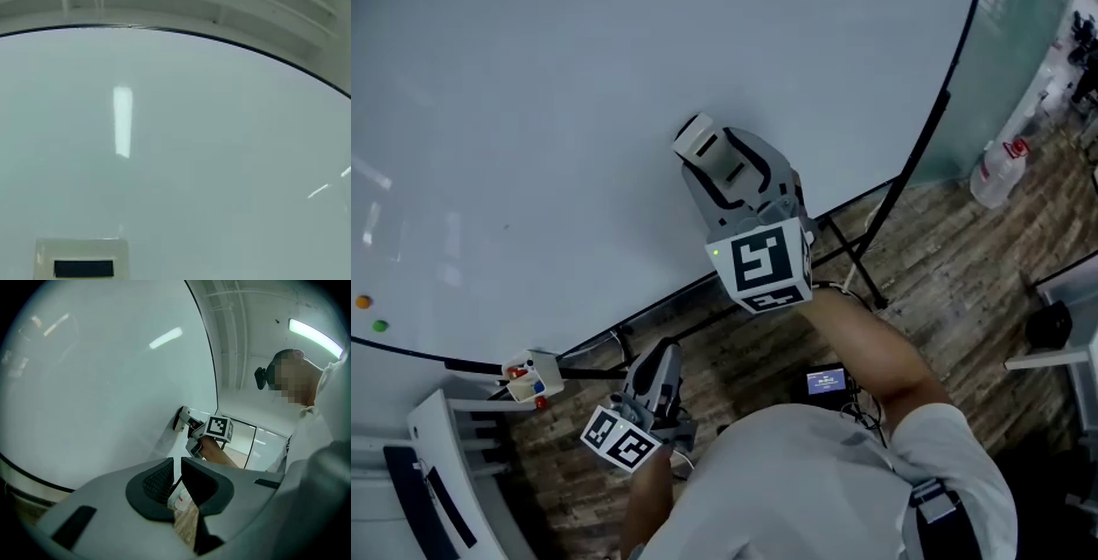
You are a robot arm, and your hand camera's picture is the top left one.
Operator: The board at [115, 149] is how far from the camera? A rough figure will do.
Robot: Around 165 mm.
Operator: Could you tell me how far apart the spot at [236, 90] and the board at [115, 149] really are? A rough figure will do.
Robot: Around 192 mm.
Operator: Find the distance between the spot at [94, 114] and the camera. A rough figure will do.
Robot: Around 190 mm.
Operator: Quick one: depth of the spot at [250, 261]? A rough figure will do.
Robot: Around 131 mm.
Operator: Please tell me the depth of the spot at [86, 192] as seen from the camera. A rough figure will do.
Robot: Around 130 mm.
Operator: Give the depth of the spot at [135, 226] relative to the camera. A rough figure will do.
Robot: Around 123 mm.
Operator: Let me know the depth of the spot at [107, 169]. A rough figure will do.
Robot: Around 149 mm.
